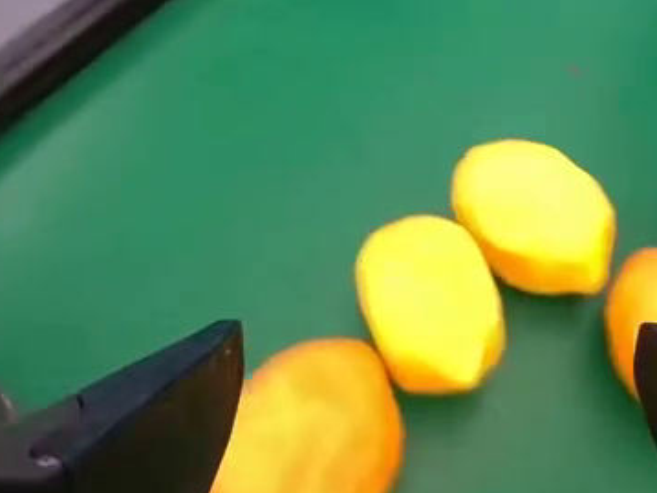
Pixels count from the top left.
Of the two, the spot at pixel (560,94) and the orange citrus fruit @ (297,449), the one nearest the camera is the orange citrus fruit @ (297,449).
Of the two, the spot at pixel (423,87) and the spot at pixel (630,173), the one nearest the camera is the spot at pixel (630,173).
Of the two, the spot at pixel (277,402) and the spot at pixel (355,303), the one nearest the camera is the spot at pixel (277,402).
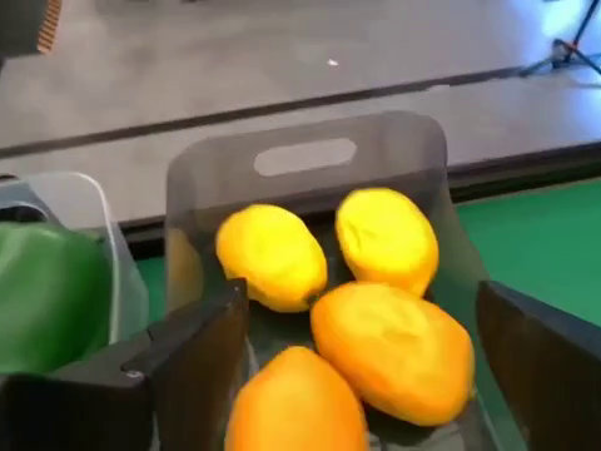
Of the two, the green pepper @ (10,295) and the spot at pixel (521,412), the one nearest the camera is the spot at pixel (521,412).
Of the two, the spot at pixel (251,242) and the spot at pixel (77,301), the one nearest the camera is the spot at pixel (77,301).
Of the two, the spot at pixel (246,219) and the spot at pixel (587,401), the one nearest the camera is the spot at pixel (587,401).
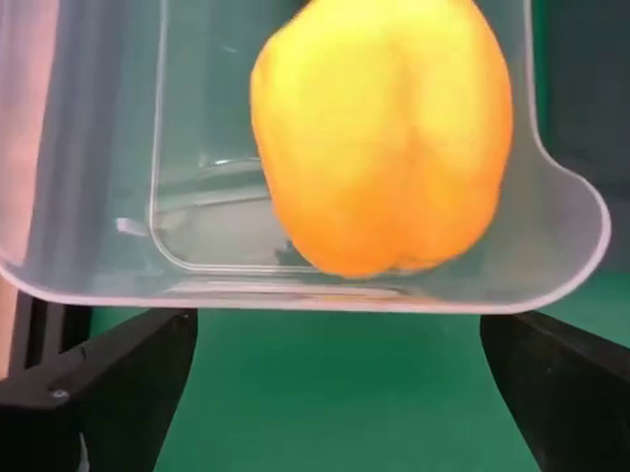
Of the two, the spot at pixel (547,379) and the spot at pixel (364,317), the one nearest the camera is the spot at pixel (547,379).
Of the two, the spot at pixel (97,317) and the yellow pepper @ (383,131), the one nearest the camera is the yellow pepper @ (383,131).
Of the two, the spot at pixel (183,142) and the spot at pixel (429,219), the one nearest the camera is the spot at pixel (429,219).
